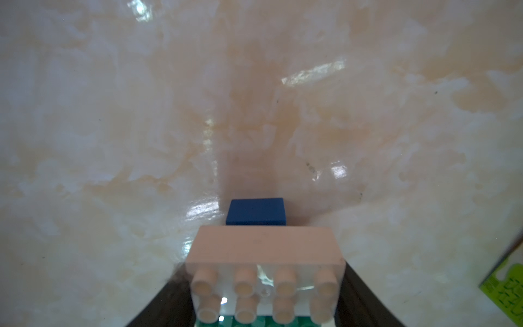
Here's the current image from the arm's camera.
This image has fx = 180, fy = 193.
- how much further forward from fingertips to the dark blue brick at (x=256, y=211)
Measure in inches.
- Around 0.6 inches
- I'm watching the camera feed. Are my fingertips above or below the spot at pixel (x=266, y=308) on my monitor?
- Above
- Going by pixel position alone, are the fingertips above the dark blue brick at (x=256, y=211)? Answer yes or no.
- No
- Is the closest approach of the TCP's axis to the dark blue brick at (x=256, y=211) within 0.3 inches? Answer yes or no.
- No
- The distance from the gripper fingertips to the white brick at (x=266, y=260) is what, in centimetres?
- Around 3.0 centimetres
